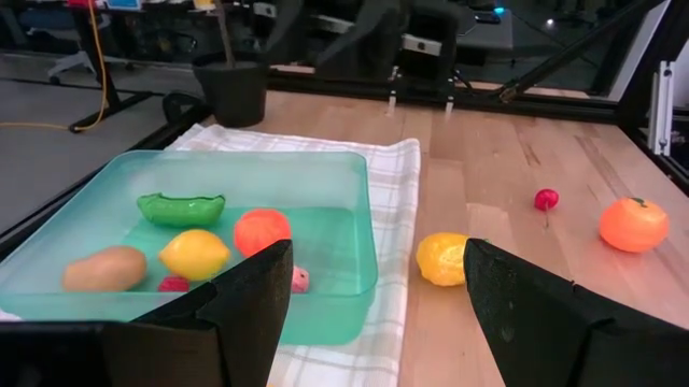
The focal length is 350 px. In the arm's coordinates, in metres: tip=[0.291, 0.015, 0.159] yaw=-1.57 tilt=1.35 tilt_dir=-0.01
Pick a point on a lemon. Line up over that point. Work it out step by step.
Lemon: at (195, 255)
Going straight down, the gripper lands: below the picture
Error right in the picture: about -0.129 m
Error up in the picture: about 0.130 m
Picture right, in the arm's axes = (cos(yaw), sin(yaw)) = (cos(-1.57), sin(-1.57)) = (0.001, -1.000)
Picture up, in the arm's axes = (-sin(yaw), cos(yaw)) = (1.000, 0.001)
Move = error right * picture right + error up * picture up = -0.129 * (0.001, -1.000) + 0.130 * (1.000, 0.001) = (0.130, 0.129) m
Goal = tip + move = (0.291, 0.015) + (0.130, 0.129) = (0.421, 0.144) m
Distance to move = sqrt(0.130^2 + 0.129^2) = 0.183 m
Lined up to begin with (within 0.02 m)? 0.183 >= 0.02, so no
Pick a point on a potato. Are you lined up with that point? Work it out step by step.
Potato: at (103, 270)
Going straight down, the gripper lands: below the picture
Error right in the picture: about -0.190 m
Error up in the picture: about 0.108 m
Picture right, in the arm's axes = (cos(yaw), sin(yaw)) = (cos(-1.57), sin(-1.57)) = (0.001, -1.000)
Picture up, in the arm's axes = (-sin(yaw), cos(yaw)) = (1.000, 0.001)
Move = error right * picture right + error up * picture up = -0.190 * (0.001, -1.000) + 0.108 * (1.000, 0.001) = (0.108, 0.190) m
Goal = tip + move = (0.291, 0.015) + (0.108, 0.190) = (0.399, 0.205) m
Distance to move = sqrt(0.108^2 + 0.190^2) = 0.219 m
Lined up (within 0.02 m)? 0.219 >= 0.02, so no
